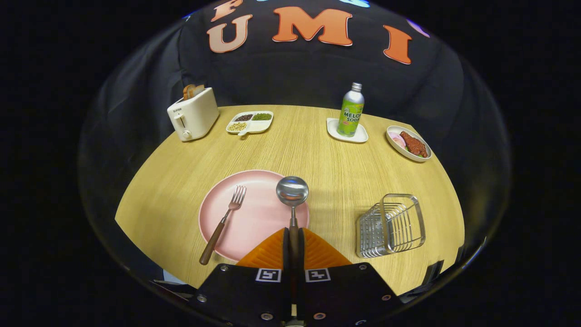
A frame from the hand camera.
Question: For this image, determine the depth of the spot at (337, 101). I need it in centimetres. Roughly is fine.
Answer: 63 cm

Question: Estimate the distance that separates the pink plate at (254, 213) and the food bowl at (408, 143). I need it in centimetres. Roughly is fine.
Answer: 53 cm

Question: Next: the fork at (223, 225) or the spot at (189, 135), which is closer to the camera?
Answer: the fork at (223, 225)

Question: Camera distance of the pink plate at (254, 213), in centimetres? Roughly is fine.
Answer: 25 cm

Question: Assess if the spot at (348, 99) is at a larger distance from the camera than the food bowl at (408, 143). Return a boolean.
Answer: false

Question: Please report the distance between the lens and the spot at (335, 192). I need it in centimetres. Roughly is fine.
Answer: 29 cm

